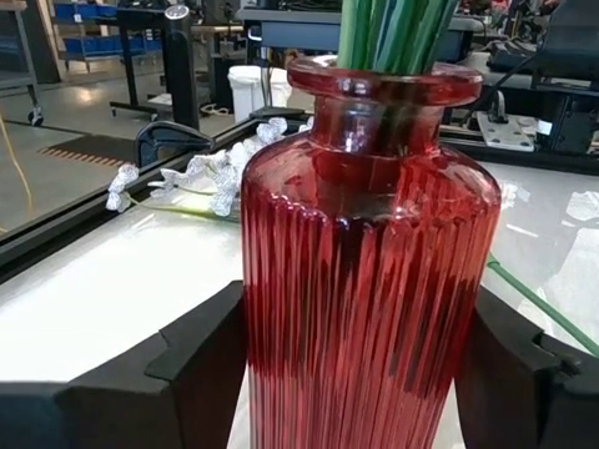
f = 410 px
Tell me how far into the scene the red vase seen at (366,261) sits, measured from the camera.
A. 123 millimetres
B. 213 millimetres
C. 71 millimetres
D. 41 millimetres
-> C.
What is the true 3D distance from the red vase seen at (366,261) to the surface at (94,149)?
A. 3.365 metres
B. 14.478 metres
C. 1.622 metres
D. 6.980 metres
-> A.
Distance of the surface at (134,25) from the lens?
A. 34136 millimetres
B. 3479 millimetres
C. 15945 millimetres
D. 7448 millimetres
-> B.
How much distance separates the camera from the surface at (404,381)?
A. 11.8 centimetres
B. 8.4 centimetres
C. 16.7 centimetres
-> B.
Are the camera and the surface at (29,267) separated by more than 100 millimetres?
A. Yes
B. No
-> A.
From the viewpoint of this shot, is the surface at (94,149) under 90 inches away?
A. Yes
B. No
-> B.
